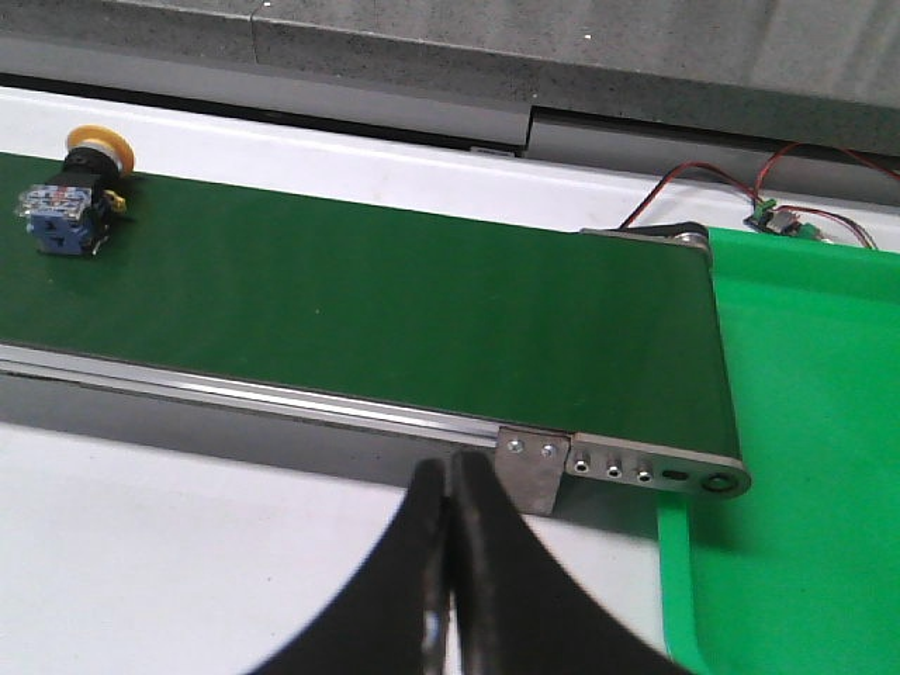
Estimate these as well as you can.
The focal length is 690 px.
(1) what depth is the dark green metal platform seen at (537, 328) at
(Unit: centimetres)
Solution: I'd estimate 36.0cm.
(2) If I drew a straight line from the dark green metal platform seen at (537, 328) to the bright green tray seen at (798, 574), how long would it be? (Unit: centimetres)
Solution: Best guess: 17.4cm.
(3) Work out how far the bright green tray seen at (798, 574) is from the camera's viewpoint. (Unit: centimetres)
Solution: I'd estimate 34.0cm.
